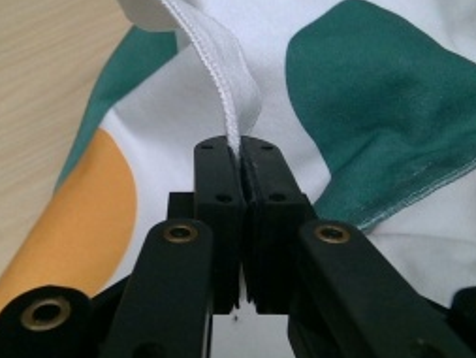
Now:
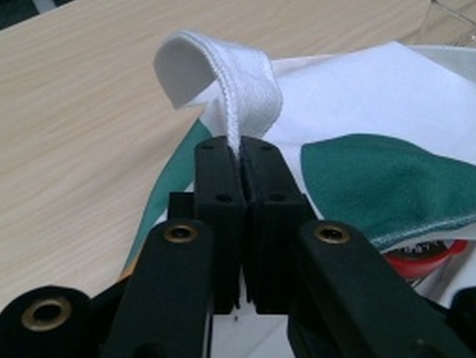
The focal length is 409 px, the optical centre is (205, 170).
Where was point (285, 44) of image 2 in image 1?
out of view
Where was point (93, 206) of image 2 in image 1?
[39, 121]
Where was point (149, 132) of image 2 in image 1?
[101, 52]
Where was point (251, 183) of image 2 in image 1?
on the gripper
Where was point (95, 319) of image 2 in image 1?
on the gripper
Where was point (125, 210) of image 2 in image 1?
[73, 123]
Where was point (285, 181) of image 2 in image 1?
on the gripper
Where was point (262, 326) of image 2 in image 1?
hidden
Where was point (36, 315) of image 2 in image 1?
on the gripper
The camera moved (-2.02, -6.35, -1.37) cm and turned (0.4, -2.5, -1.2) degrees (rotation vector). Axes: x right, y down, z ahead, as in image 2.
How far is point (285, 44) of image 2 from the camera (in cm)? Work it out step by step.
In image 1: out of view, so can't triangulate
Depth by eye ≈ 40.3 cm
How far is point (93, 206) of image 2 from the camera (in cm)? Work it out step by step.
In image 1: (39, 121)
Lens distortion: small
Without the rotation = (39, 121) rotated by (-0.4, 2.5, 1.2) degrees = (61, 121)
Parallax in y = 121 − 206 = -85 px
Pixels from centre = 121 − 170 = -49 px
Depth = (focal length × move down − pixels from centre × move ahead) / parallax = (409 × (-6.35) − (-49) × (-1.37)) / (-85) = (-2597.15 − 67.13) / (-85) = -2664.28 / (-85) = 31.3 cm
